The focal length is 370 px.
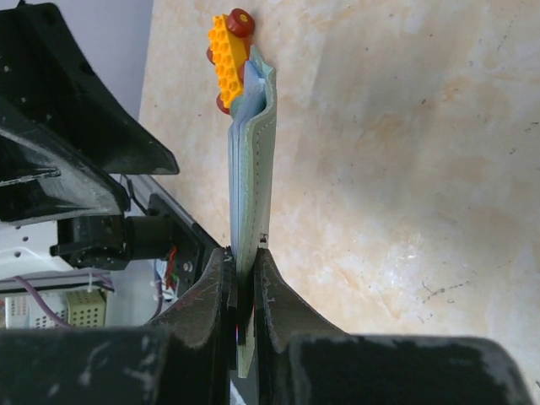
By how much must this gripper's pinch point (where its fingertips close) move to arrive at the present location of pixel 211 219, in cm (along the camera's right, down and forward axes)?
(-6.3, 0.0, 30.2)

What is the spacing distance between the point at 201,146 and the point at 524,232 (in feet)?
1.22

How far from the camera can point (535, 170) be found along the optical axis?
0.599 feet

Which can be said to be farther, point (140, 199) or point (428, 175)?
point (140, 199)

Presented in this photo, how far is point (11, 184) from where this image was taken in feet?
0.63

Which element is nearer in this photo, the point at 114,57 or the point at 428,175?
the point at 428,175

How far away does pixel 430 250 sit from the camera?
22.5 cm

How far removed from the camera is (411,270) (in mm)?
235

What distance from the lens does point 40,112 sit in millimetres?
203

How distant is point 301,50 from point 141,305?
534mm

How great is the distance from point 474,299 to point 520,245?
0.04m

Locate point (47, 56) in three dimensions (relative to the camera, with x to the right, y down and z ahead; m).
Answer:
(-0.123, -0.080, 0.195)

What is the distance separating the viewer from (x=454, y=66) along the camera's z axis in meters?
0.21

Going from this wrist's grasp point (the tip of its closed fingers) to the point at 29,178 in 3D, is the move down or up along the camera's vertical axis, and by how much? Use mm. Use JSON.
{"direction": "up", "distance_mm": 34}

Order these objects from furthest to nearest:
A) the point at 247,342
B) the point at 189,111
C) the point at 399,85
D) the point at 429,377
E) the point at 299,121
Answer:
the point at 189,111
the point at 299,121
the point at 399,85
the point at 247,342
the point at 429,377

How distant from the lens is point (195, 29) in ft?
1.62

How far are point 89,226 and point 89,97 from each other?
27.9cm

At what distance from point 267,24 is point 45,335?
37.8 centimetres

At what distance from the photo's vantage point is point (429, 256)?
0.23 meters

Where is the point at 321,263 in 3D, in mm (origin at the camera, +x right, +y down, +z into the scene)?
(42, 50, 297)

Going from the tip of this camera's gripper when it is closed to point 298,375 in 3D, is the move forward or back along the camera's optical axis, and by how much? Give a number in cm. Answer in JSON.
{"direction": "back", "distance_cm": 11.6}

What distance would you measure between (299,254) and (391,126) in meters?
0.13

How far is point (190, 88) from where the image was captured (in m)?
0.50

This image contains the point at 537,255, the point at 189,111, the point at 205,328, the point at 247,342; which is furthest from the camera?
the point at 189,111

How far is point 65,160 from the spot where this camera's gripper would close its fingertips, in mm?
97

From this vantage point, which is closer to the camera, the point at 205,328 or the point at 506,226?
the point at 205,328

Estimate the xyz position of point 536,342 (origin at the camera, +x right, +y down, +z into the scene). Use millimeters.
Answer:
(130, 69, 181)
